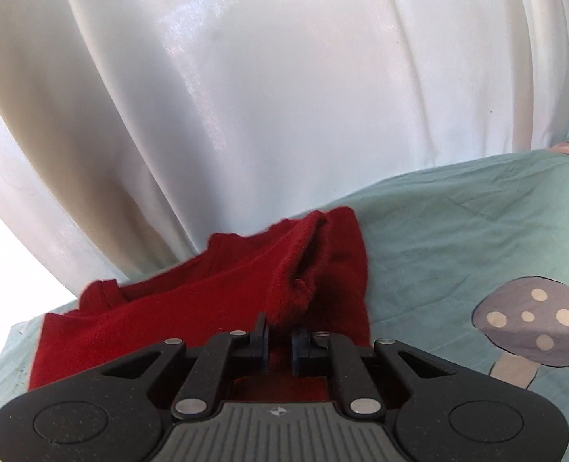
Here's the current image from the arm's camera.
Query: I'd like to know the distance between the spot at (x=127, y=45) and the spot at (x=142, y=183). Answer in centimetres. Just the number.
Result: 16.2
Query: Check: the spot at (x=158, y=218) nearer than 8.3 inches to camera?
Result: no
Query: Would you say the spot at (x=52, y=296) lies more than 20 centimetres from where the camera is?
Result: yes
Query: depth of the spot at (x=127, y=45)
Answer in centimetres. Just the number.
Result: 22.9
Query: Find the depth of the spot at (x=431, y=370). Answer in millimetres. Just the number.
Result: 67
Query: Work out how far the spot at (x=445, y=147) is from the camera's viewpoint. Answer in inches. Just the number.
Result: 13.9
